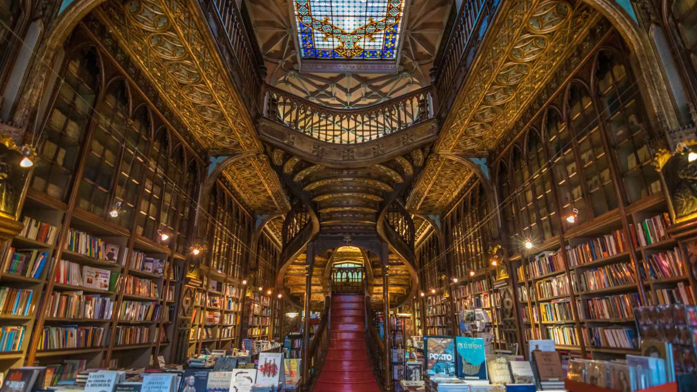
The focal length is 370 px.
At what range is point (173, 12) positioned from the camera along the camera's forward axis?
12.1 feet

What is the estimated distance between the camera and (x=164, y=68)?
4.63 m

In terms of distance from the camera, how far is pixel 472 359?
8.47ft

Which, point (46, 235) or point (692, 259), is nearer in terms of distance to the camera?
point (692, 259)

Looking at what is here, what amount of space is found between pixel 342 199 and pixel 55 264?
558cm

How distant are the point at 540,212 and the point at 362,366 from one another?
4.99 metres

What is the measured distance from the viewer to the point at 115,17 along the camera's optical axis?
387 cm

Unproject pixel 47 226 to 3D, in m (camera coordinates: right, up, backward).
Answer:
(-2.83, -0.29, -3.43)

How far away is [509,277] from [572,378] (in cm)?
450

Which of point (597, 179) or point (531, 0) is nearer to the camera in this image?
point (531, 0)

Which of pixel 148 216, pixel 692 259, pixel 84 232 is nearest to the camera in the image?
pixel 692 259

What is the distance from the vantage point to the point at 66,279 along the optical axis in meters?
3.73

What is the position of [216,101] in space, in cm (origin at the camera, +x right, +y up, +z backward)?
(-190, 136, -524)

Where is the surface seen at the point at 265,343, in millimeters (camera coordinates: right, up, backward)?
(-1706, -3006, -7510)

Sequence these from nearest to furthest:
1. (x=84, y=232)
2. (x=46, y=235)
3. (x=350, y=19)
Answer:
1. (x=46, y=235)
2. (x=84, y=232)
3. (x=350, y=19)

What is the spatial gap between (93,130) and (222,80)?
63.1 inches

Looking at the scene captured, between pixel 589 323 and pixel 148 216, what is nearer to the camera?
pixel 589 323

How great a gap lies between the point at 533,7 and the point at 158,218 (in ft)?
17.9

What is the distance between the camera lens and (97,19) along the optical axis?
382 centimetres

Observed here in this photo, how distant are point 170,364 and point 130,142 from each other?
3.04m

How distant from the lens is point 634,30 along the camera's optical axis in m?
3.30

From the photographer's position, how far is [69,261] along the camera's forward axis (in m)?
3.84

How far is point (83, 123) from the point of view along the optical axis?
3.91 meters
